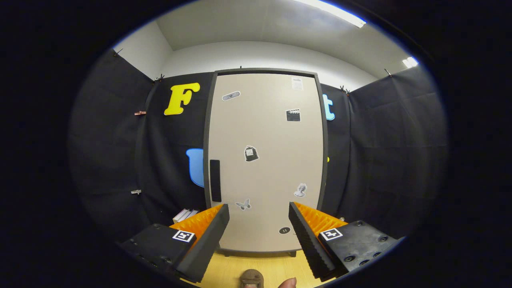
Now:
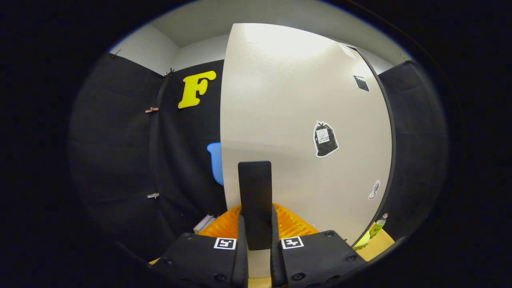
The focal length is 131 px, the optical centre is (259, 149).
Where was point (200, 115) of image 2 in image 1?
[181, 123]
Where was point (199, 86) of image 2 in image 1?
[184, 96]
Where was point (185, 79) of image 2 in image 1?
[172, 87]
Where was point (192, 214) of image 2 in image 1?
[169, 211]
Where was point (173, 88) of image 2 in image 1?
[160, 93]
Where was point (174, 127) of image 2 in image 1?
[159, 132]
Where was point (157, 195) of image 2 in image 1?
[139, 191]
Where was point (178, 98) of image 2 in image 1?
[164, 105]
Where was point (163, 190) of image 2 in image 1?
[144, 187]
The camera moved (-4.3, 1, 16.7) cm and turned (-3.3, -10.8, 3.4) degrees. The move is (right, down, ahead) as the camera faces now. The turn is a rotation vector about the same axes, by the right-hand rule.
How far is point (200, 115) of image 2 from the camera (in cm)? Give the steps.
In image 1: (181, 123)
Lens distortion: too large to triangulate
Depth by eye ~ 77.1 cm
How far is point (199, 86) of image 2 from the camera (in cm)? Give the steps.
In image 1: (184, 96)
Lens distortion: too large to triangulate
Depth by eye ~ 76.7 cm
